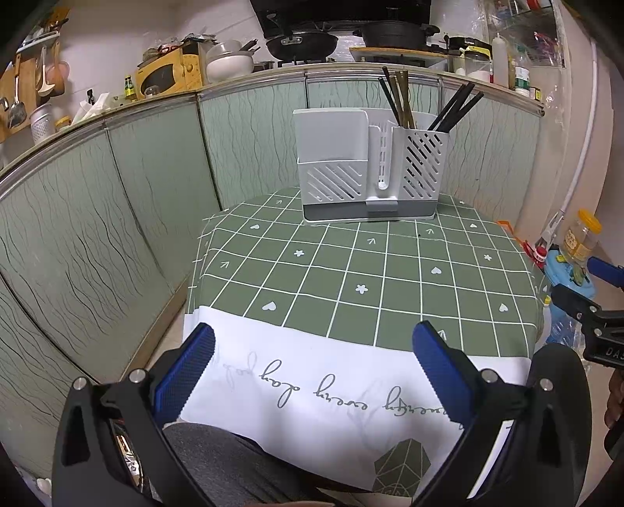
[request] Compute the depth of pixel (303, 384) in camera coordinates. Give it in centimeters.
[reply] Roughly 19.2 centimeters from the viewpoint.
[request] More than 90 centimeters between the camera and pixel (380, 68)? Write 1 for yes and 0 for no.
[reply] 0
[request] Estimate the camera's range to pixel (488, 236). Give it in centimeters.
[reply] Somewhere near 34.0 centimeters.
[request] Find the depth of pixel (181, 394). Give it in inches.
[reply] 2.8 inches or so.
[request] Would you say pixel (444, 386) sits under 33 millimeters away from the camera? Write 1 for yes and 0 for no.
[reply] 0
